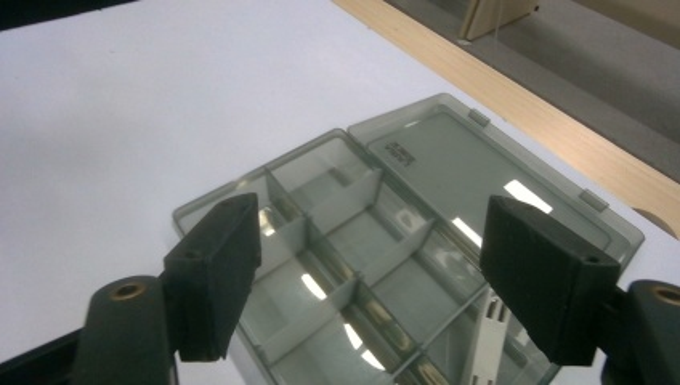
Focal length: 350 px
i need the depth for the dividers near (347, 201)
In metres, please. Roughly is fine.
approximately 0.24m
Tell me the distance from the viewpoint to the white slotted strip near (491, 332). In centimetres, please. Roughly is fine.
approximately 19cm
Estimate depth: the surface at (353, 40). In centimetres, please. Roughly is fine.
approximately 40cm
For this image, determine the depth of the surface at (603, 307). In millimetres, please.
approximately 67mm
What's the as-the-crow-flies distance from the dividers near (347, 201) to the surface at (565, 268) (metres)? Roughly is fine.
approximately 0.17m
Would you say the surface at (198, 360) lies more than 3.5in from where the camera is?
nope
